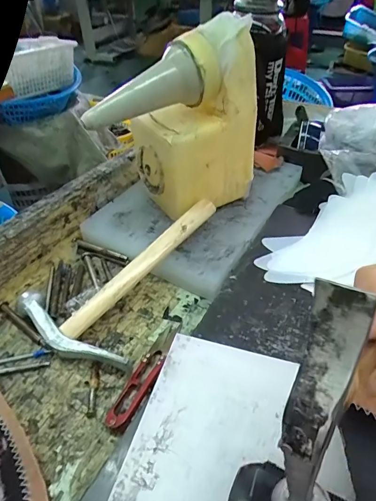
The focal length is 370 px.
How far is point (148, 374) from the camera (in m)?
0.34
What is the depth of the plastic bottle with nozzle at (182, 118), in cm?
43.7
